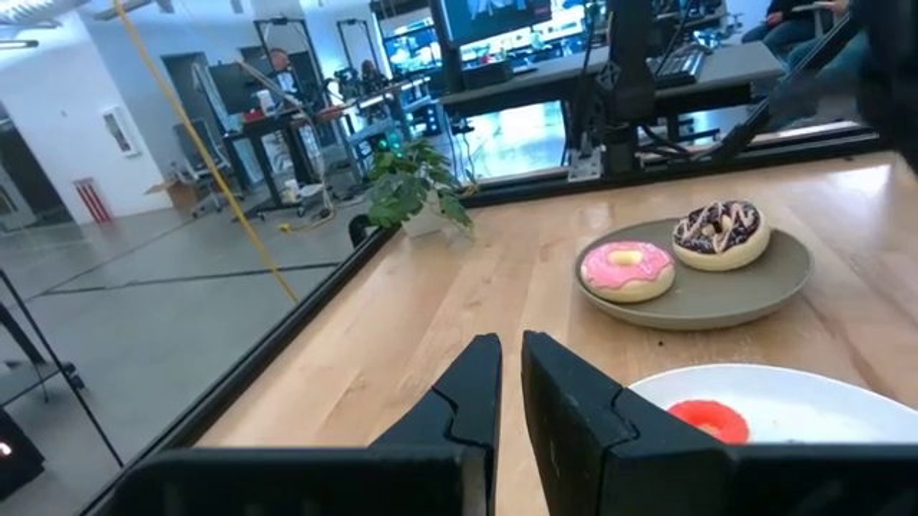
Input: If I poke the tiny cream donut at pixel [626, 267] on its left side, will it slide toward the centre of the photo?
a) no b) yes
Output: a)
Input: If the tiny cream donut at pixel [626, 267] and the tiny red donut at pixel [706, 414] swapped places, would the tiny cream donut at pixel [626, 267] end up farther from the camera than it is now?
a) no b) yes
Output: a)
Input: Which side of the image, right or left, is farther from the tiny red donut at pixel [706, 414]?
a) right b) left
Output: b)
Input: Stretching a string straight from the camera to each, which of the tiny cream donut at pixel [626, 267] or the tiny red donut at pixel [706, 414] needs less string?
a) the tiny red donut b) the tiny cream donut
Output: a)
